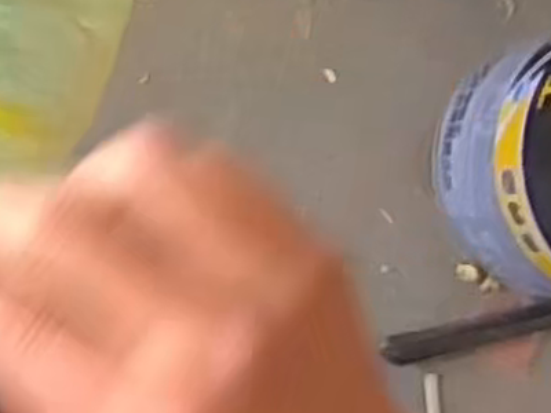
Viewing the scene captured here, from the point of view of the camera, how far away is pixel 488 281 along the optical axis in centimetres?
64.7

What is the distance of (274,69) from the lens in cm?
61.4

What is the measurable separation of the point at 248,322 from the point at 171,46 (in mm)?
392

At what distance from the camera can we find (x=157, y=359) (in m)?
0.227

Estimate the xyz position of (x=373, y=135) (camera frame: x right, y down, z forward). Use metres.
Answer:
(0.057, -0.042, 0.630)

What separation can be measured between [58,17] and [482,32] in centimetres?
39.1

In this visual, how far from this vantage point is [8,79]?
0.994 ft

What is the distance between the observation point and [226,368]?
8.89 inches

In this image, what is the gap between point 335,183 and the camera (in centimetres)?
62.5

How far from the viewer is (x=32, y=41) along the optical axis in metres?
0.306

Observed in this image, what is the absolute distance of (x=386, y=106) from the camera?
631 millimetres

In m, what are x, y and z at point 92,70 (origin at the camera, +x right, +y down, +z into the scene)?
(-0.057, -0.042, 0.313)

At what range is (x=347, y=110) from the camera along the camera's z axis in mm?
625

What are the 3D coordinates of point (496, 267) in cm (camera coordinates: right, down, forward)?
(13.3, 3.9, 64.6)
